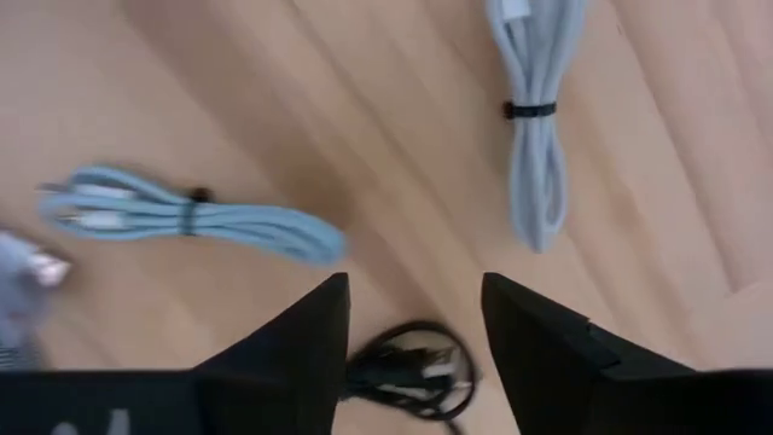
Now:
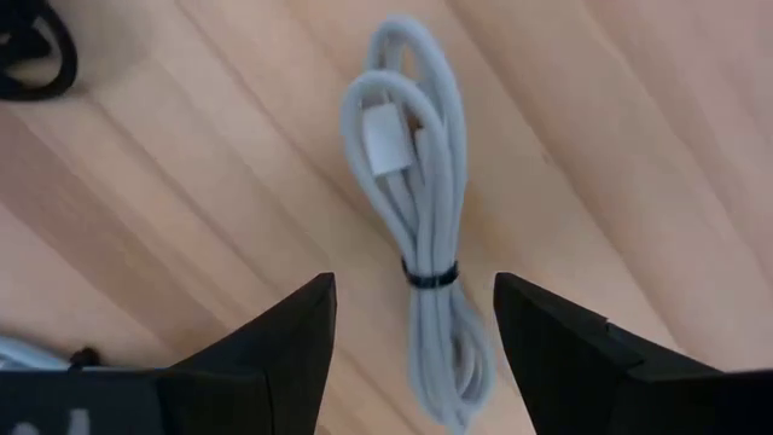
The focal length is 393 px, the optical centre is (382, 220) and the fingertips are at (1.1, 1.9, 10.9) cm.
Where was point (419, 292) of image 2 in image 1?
[526, 120]
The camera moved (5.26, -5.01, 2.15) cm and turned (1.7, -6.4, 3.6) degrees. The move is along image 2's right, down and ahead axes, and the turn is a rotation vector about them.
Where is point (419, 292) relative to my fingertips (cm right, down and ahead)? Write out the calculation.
In image 1: (526, 120)
Lens distortion: small
With the camera's turn undone = (526, 120) rotated by (-1.7, 6.4, -3.6) degrees = (570, 117)
Parallax in y = 117 - 292 = -175 px
Pixels from centre = 117 - 220 = -103 px
Depth = (focal length * move down - pixels from centre * move ahead) / parallax = (393 * (-5.01) - (-103) * 2.15) / (-175) = (-1968.93 - (-221.45)) / (-175) = -1747.48 / (-175) = 10.0 cm
Right of the camera = (x - centre x) * depth / focal length = (419 - 382) * 10.0 / 393 = 0.9 cm
Down from the camera = (y - centre y) * depth / focal length = (292 - 220) * 10.0 / 393 = 1.8 cm
From the fingertips = (right, down, depth) - fingertips = (0.9, 1.8, 10.0) - (1.1, 1.9, 10.9) = (-0.2, -0.1, -0.9) cm
Between the fingers? yes
